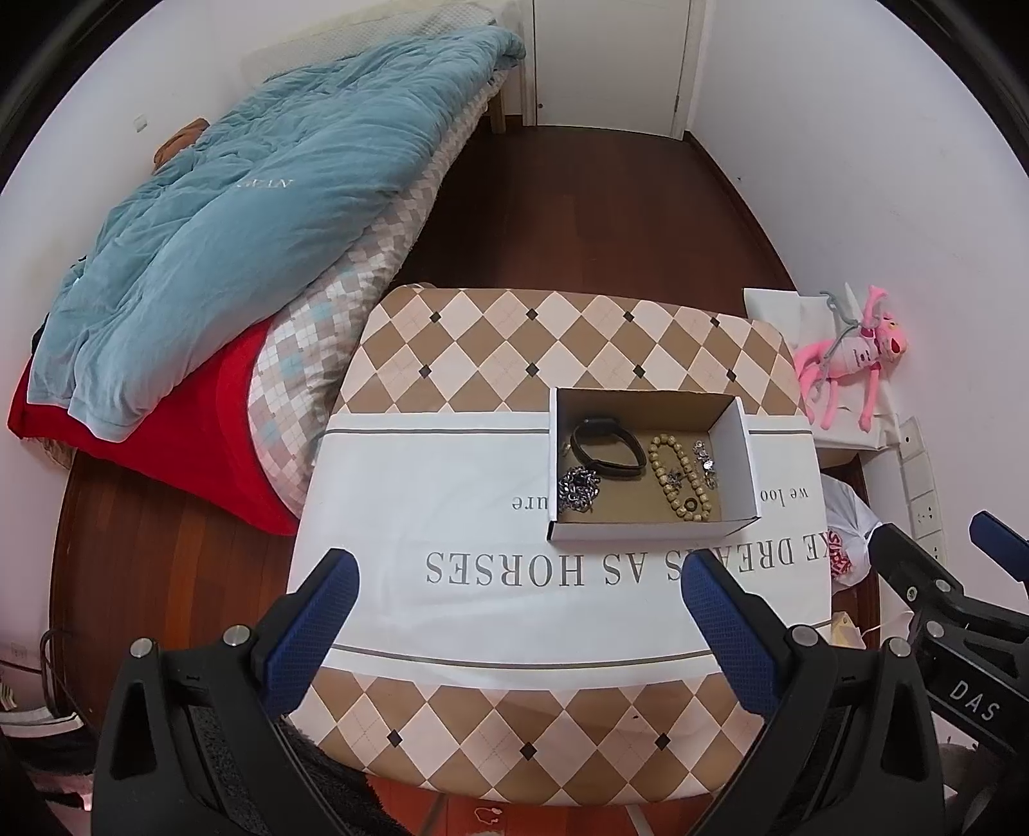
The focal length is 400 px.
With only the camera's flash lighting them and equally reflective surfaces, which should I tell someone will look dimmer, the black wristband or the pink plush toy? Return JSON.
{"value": "the pink plush toy"}
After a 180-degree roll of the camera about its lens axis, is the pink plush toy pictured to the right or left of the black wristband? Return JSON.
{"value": "left"}
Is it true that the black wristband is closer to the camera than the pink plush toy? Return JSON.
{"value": "yes"}
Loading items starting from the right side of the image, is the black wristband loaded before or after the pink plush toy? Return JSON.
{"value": "after"}
